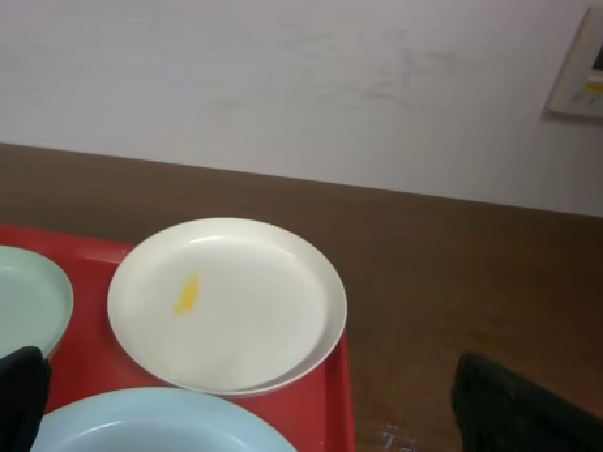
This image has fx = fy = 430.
how far forward along the gripper's pointing direction is the white plate @ (x=230, y=342) relative to the finger tips
Reply in plain English. Around 18.1cm forward.
how far forward along the gripper's pointing direction is the tray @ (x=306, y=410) relative to the finger tips
Reply in plain English. Around 13.0cm forward.
Up or down in my own frame, to aim at the tray? Reply in plain English. Down from the camera's view.
